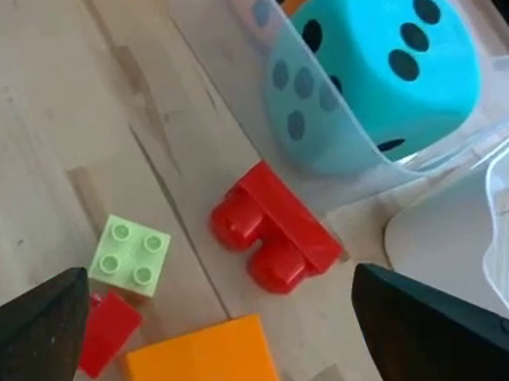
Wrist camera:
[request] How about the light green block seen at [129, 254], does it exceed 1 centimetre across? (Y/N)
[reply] Y
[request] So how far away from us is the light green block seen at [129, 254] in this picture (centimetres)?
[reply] Approximately 20.2 centimetres.
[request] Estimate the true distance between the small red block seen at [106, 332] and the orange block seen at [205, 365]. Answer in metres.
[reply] roughly 0.044 metres
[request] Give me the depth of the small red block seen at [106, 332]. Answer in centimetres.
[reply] About 17.7 centimetres.
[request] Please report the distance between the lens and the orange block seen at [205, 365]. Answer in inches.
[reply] 7.2 inches.
